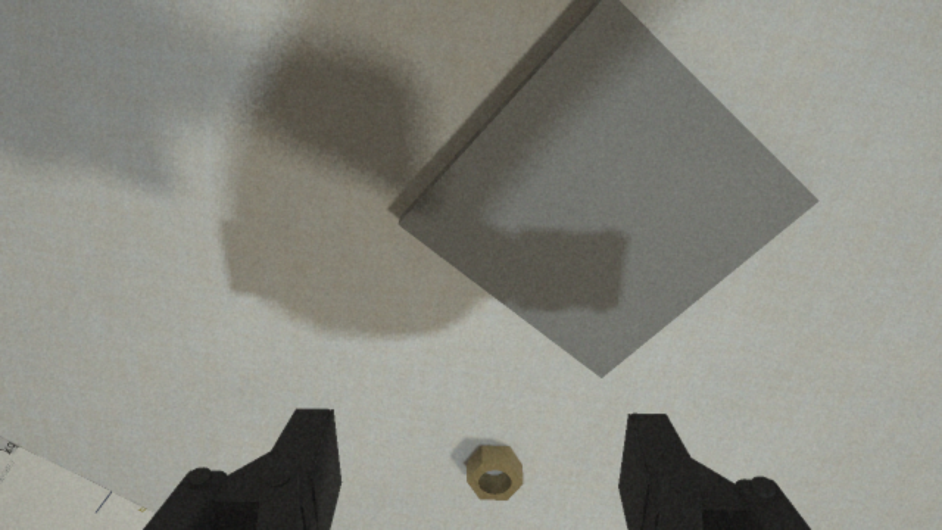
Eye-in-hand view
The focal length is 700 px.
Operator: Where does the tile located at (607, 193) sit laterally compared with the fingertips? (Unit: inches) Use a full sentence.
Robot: The left-right offset of the tile located at (607, 193) with respect to the end effector is 1.5 in right.
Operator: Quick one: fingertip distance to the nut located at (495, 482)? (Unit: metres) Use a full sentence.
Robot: From the fingertips, the distance to the nut located at (495, 482) comes to 0.128 m.
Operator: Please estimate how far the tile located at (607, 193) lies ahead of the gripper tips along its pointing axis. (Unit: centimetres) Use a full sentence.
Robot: The axial distance from the jaws to the tile located at (607, 193) is 8.0 cm.
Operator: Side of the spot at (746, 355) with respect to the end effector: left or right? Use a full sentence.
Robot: The side of the gripper that the spot at (746, 355) is on is the right.
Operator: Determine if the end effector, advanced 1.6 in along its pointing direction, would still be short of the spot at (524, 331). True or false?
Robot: True
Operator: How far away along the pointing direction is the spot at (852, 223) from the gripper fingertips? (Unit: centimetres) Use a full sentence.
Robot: The fingertips would draw even with the spot at (852, 223) after a forward move of 8.6 cm.
